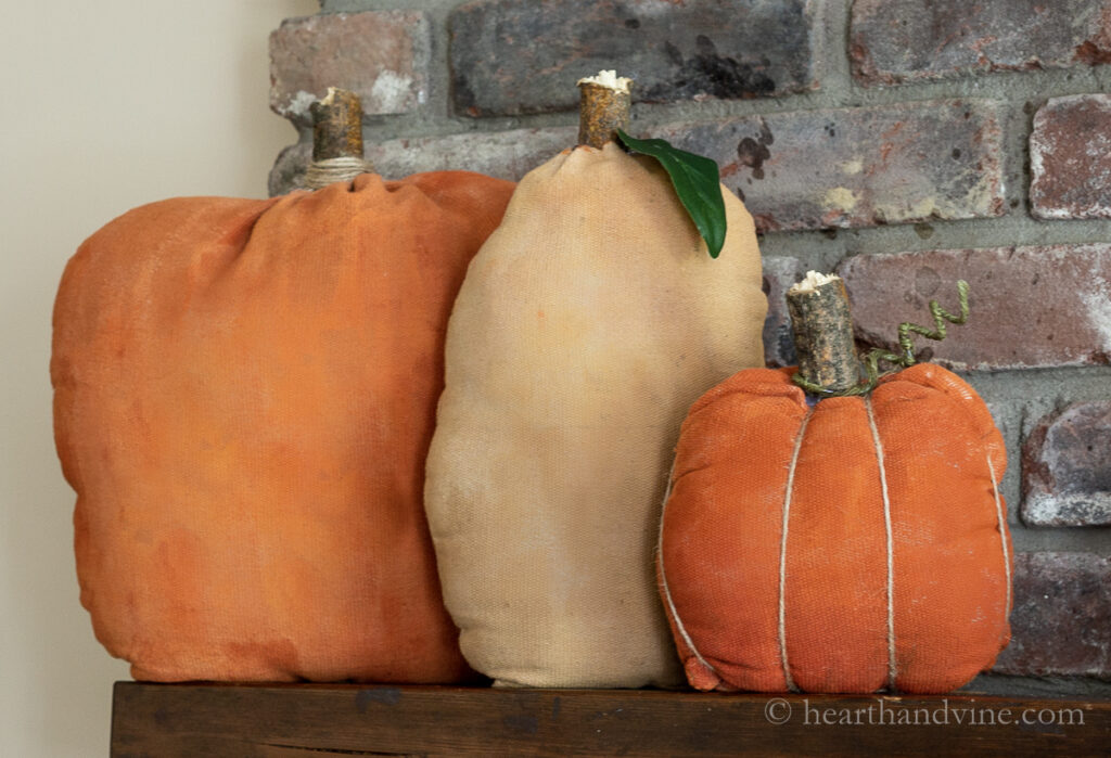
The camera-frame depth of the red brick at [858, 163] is 92.2 centimeters.
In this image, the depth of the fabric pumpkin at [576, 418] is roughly 76.8 centimeters.
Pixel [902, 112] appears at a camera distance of 91.5 centimeters.
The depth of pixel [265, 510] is 81.4 centimeters.
